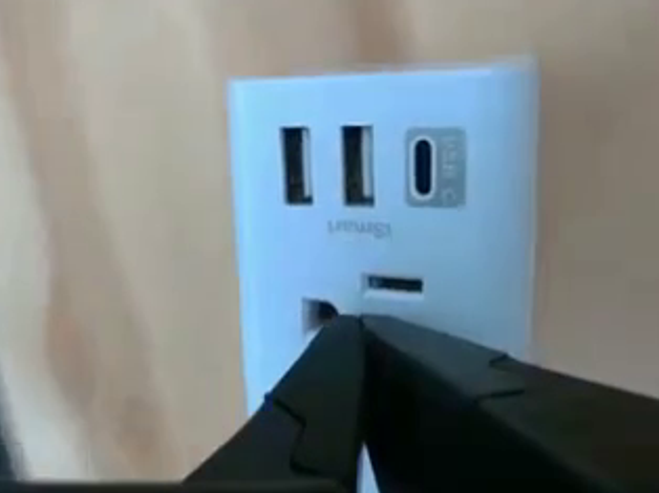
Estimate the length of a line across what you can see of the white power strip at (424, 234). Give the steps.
Physical size: about 4.6 cm
Edges: (238, 245), (532, 228)
Size in pixels = sqrt((532 - 238)^2 + (245 - 228)^2) = 294 px
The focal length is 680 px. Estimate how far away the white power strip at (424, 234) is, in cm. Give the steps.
Distance = focal length * physical size / size in pixels = 680 * 4.6 / 294 = 10.6 cm
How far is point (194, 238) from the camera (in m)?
0.14
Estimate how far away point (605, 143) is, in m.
0.11
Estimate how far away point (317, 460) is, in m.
0.06
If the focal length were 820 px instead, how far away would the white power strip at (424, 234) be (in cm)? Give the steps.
Distance = focal length * physical size / size in pixels = 820 * 4.6 / 294 = 12.8 cm
